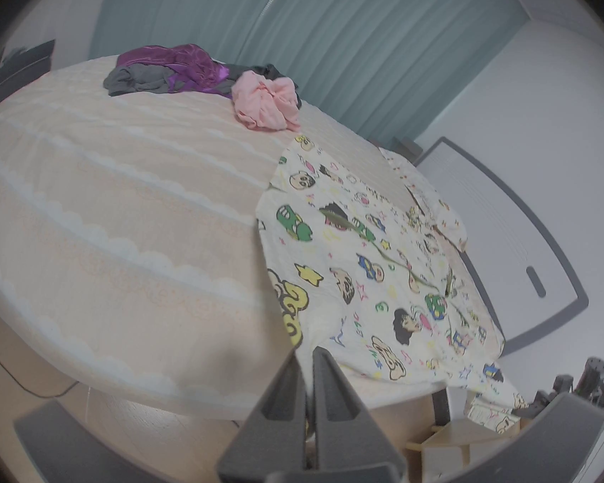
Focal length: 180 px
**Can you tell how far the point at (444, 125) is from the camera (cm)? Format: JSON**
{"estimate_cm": 117.4}

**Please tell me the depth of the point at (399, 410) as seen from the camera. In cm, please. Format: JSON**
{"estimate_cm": 54.1}

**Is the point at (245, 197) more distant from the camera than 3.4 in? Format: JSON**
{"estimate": true}

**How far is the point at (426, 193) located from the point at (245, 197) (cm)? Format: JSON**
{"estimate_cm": 85.4}

